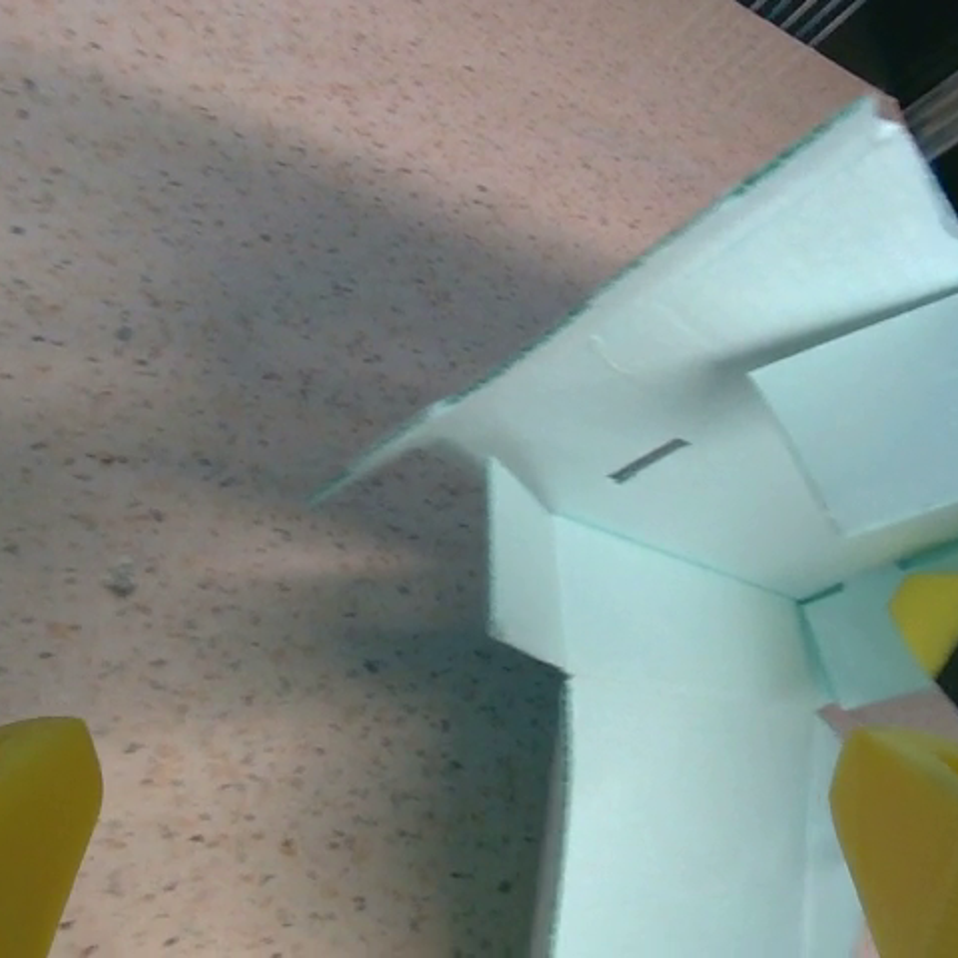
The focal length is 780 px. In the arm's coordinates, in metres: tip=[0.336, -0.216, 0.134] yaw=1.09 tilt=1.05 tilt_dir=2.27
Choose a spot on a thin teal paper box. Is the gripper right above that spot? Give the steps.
Thin teal paper box: at (805, 408)
Going straight down, the gripper lands at: (184, 808)
Offset right in the picture ≈ 0.061 m
Offset up in the picture ≈ 0.061 m
Picture right, in the arm's axes = (cos(yaw), sin(yaw)) = (cos(1.09), sin(1.09)) = (0.462, 0.887)
Picture up, in the arm's axes = (-sin(yaw), cos(yaw)) = (-0.887, 0.462)
Move = offset right × picture right + offset up × picture up = 0.061 × (0.462, 0.887) + 0.061 × (-0.887, 0.462) = (-0.026, 0.082) m
Goal = tip + move = (0.336, -0.216) + (-0.026, 0.082) = (0.310, -0.134) m
Length of the move = √((-0.026)² + 0.082²) = 0.086 m
Lined up (within 0.02 m)? 0.086 ≥ 0.02, so no
